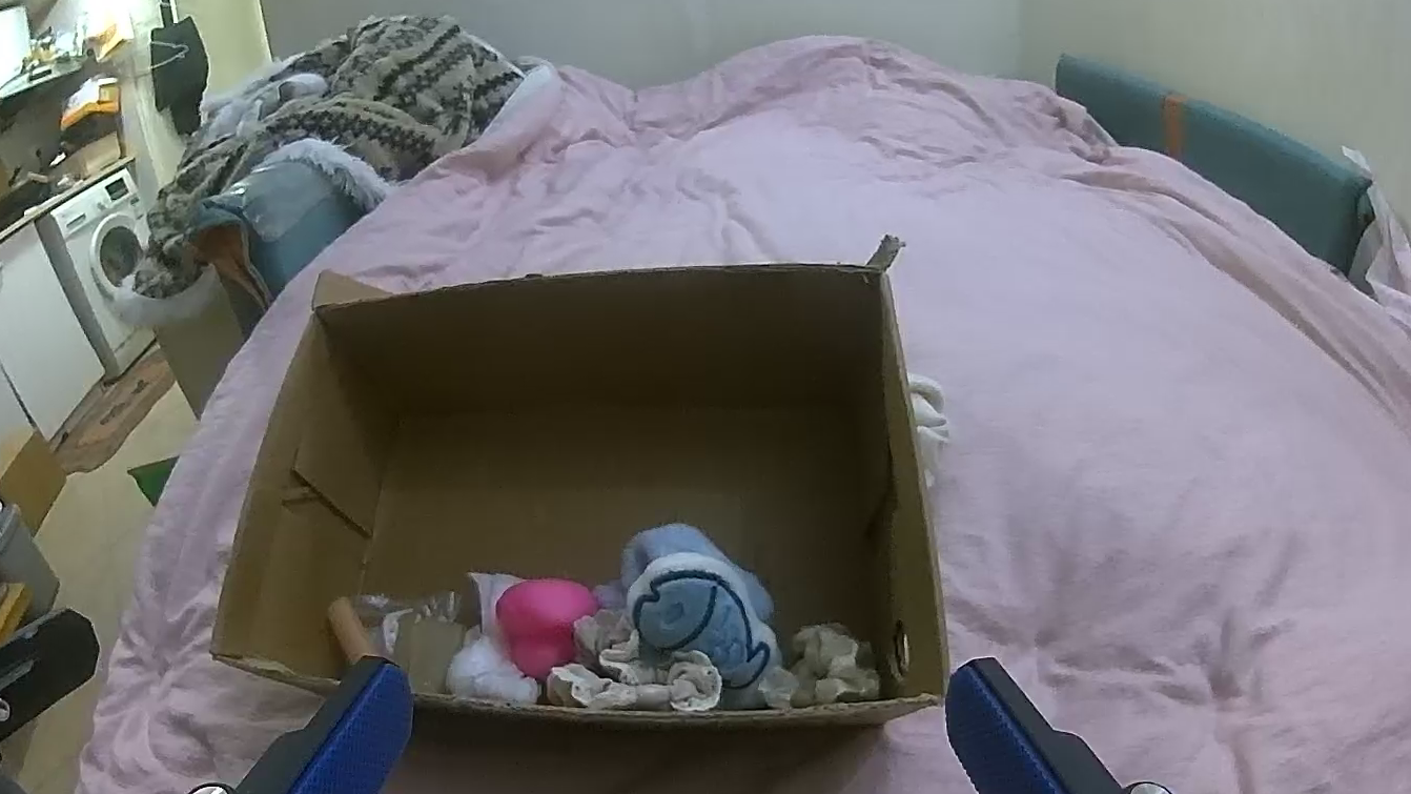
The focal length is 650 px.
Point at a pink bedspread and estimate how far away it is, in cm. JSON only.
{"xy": [1163, 468], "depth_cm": 35.0}
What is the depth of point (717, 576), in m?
0.246
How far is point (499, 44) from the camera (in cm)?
139.1
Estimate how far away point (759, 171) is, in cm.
95.9
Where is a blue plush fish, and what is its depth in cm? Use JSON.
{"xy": [700, 607], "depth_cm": 24.4}
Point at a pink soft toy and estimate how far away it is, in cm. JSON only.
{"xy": [537, 617], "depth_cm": 27.3}
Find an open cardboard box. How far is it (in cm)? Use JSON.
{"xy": [606, 321], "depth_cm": 30.2}
